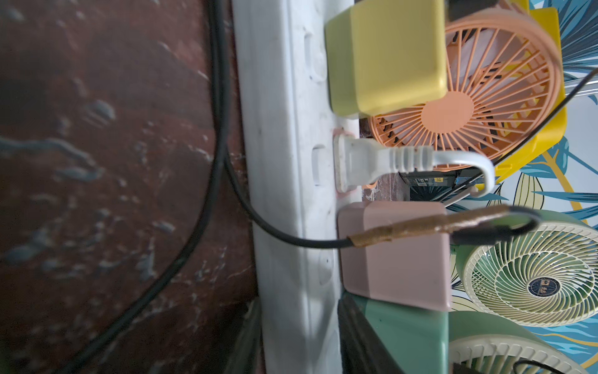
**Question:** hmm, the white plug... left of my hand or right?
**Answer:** Looks like right.

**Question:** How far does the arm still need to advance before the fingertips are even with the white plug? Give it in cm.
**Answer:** Approx. 2.9 cm.

